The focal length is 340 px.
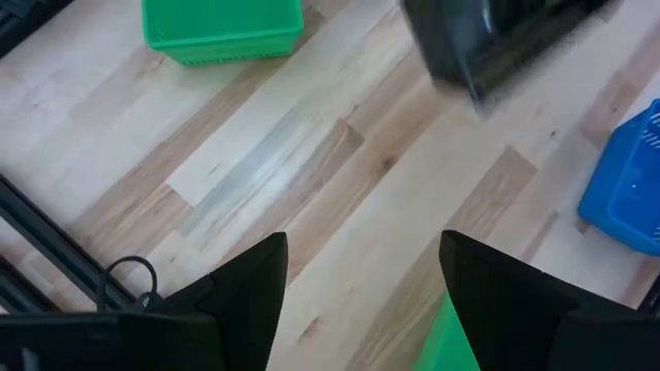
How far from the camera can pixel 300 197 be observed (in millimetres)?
375

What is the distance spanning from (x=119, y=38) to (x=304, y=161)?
0.847 feet

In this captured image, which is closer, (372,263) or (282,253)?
(282,253)

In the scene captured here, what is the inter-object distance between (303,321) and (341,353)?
0.053 meters

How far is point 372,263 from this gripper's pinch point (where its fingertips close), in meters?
0.271

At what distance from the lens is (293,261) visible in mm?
363

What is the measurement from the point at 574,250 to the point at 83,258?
543mm

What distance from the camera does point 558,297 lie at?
2.48 inches

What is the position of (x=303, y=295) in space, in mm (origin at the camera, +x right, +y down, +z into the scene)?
(-32, 114, 359)

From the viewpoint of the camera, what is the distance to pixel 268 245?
93 millimetres

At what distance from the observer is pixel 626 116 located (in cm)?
42.5

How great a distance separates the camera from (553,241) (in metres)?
0.392

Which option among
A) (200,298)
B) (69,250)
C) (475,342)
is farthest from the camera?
(69,250)

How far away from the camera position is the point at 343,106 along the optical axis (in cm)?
39.4

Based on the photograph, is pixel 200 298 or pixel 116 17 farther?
pixel 116 17

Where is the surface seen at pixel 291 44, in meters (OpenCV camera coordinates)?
(-0.046, -0.159, 0.366)

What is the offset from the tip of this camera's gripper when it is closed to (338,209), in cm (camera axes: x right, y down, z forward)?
(-0.4, 0.4, 26.7)

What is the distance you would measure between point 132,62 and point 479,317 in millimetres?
437

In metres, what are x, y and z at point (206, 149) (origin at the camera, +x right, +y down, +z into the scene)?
(-0.142, -0.044, 0.373)

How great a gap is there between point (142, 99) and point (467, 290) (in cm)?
40.2

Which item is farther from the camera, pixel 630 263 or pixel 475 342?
pixel 630 263

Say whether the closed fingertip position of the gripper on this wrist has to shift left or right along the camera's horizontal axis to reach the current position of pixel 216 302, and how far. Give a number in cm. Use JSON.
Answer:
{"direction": "left", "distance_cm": 3.2}

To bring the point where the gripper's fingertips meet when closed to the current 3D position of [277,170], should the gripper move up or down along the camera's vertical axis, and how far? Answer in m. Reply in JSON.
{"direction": "up", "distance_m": 0.040}

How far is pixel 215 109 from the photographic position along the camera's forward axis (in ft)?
1.249

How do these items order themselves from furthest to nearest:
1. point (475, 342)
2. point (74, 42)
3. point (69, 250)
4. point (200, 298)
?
point (74, 42) > point (69, 250) > point (475, 342) > point (200, 298)

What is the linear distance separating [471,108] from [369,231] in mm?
198

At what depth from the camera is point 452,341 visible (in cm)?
36.2
